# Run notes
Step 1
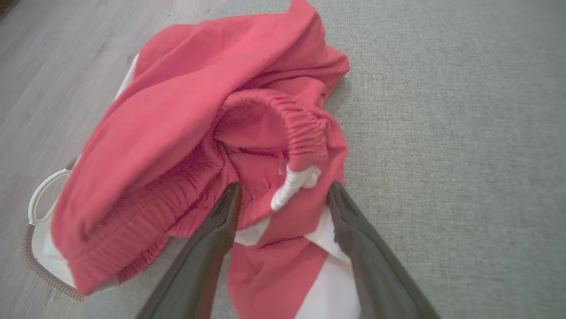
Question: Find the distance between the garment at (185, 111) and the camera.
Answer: 9.2 centimeters

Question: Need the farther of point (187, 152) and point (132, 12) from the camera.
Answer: point (132, 12)

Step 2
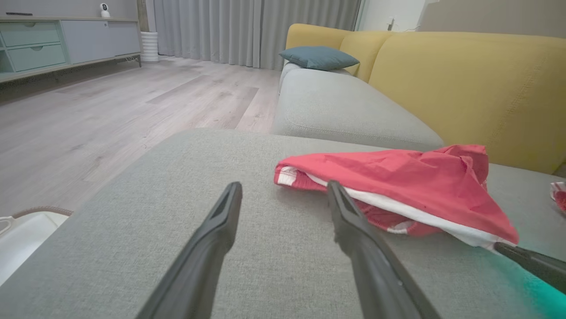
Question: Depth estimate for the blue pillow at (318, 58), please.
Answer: 159.3 centimeters

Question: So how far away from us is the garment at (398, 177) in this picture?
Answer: 28.7 centimeters

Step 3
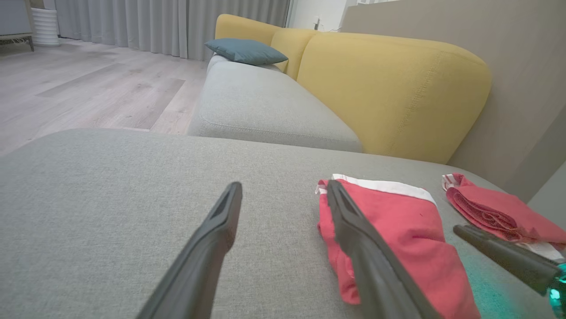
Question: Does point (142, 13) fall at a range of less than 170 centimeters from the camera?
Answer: no

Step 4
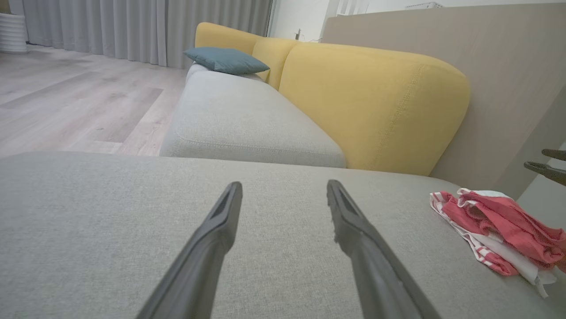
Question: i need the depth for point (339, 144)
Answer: 82.9 centimeters

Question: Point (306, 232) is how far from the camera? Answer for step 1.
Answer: 9.9 centimeters

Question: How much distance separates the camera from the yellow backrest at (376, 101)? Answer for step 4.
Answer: 67.6 centimeters

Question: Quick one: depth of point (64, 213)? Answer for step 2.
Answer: 49.1 centimeters

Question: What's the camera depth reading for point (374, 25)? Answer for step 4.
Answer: 116.0 centimeters

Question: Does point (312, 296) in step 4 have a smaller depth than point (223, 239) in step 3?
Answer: no

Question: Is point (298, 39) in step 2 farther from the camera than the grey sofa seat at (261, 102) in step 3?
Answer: yes

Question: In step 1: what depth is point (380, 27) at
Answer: 17.0 centimeters

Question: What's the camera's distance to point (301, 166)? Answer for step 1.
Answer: 8.2 centimeters

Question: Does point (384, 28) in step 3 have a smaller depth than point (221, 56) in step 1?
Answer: no

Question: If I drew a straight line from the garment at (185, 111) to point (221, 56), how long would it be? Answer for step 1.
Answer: 5.9 centimeters

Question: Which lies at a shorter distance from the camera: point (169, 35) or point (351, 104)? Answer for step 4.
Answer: point (351, 104)

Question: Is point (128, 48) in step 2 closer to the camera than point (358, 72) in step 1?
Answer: no

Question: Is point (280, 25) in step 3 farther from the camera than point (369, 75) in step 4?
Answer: yes

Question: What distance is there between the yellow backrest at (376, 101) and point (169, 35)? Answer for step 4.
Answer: 344.2 centimeters

